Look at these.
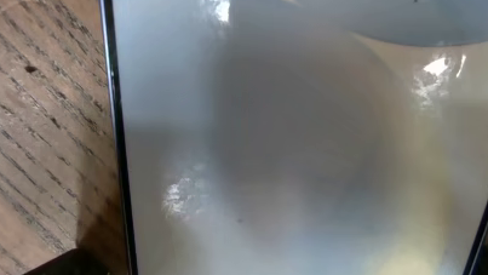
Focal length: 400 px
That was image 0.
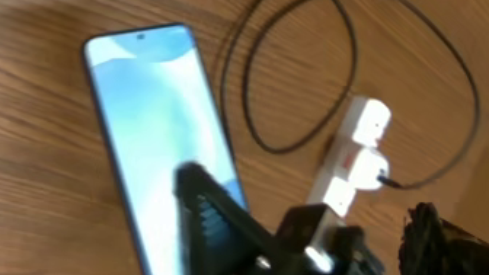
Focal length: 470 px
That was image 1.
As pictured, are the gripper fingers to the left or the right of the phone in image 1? Right
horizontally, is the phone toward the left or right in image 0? Right
